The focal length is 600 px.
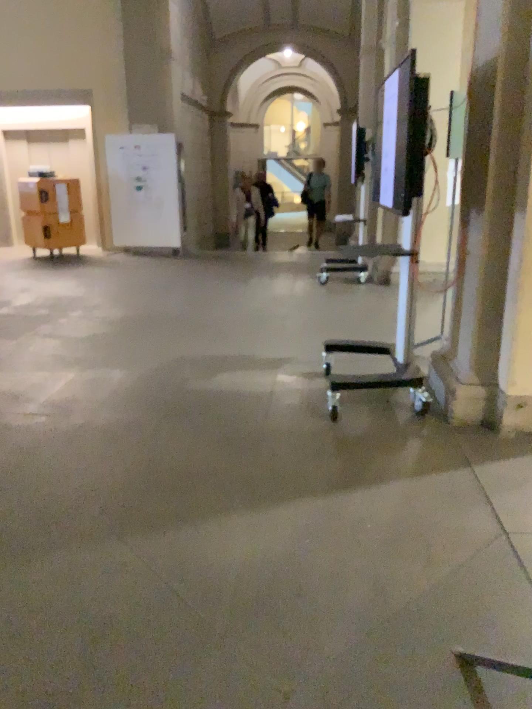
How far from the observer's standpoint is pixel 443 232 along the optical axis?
4.08m

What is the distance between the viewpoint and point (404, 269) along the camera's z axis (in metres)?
3.49

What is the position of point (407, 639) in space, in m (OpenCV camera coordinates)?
(0.42, 0.87, 1.76)

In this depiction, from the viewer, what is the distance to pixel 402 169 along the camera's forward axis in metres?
2.84

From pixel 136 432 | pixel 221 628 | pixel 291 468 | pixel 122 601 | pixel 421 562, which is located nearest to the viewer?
pixel 221 628

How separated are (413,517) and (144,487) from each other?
1.16 m

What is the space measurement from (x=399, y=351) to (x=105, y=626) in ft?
7.66

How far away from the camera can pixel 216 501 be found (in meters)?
2.53

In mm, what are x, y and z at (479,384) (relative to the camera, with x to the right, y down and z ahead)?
(1151, 205, 3199)

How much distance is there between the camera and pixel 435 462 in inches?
112

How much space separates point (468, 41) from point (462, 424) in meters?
2.05

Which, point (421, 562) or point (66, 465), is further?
point (66, 465)

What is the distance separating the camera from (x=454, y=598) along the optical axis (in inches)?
76.0

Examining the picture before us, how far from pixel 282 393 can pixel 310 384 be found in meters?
0.24

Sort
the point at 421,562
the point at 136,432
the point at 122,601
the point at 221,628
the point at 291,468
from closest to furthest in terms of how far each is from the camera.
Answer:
the point at 221,628 → the point at 122,601 → the point at 421,562 → the point at 291,468 → the point at 136,432

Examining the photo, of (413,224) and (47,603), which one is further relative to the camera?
(413,224)

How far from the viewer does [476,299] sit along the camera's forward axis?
10.4ft

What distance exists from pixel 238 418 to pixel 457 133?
6.73 ft

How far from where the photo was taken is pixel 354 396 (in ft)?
12.0

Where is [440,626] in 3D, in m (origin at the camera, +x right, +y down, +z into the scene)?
(0.53, 0.85, 1.81)

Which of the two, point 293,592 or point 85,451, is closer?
point 293,592

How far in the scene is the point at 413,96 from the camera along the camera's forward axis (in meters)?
2.71

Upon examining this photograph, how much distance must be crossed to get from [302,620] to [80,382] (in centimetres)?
259
